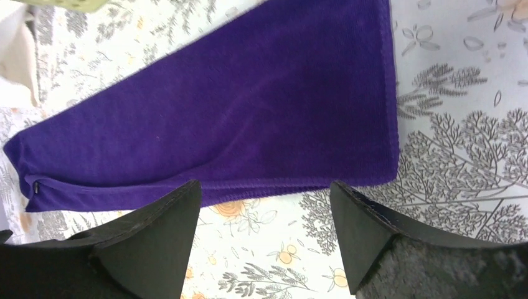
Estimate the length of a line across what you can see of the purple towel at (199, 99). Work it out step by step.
Actual size ≈ 14.6 cm
Endpoints: (192, 43), (212, 204)
Size in the image = √((212 − 192)² + (204 − 43)²) = 162 px
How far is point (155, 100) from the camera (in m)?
0.280
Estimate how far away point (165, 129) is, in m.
0.277
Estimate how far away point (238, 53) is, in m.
0.214
